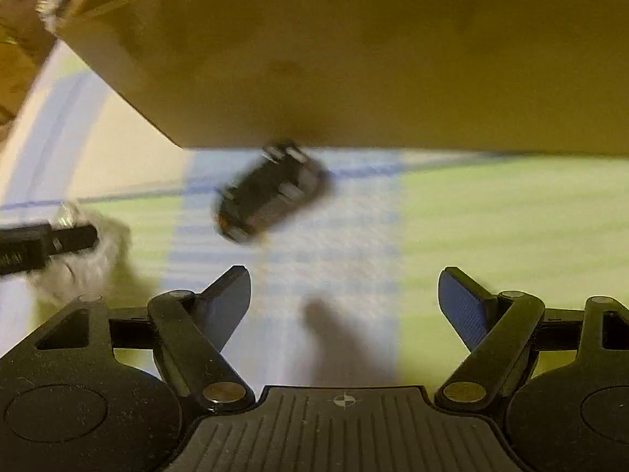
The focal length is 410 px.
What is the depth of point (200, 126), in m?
0.238
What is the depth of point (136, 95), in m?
0.217
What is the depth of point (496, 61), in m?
0.142
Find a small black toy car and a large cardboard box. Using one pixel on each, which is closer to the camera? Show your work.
Small black toy car: pixel (285, 181), depth ~ 20.5 cm
Large cardboard box: pixel (623, 30), depth ~ 11.1 cm
Compare the depths: 11.1 < 20.5
Answer: large cardboard box
